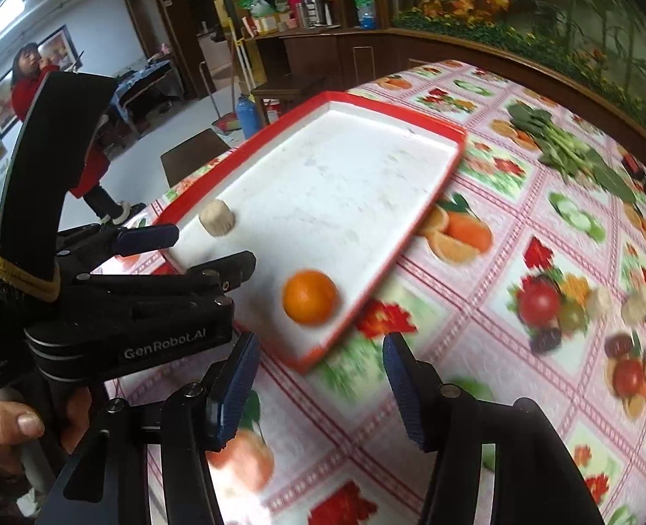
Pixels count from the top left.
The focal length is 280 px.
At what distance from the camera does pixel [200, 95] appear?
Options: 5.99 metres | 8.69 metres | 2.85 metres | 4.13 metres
2.85 metres
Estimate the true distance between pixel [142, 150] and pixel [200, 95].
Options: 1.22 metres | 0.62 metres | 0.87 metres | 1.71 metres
1.22 metres
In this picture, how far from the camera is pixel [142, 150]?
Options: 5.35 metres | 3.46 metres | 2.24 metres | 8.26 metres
2.24 metres
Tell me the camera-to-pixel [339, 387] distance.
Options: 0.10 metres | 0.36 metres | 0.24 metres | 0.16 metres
0.16 metres
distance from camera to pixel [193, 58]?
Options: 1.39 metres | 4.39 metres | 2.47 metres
2.47 metres
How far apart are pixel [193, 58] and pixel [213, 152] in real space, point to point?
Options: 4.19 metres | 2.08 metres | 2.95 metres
2.95 metres
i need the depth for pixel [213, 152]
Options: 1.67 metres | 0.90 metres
0.90 metres
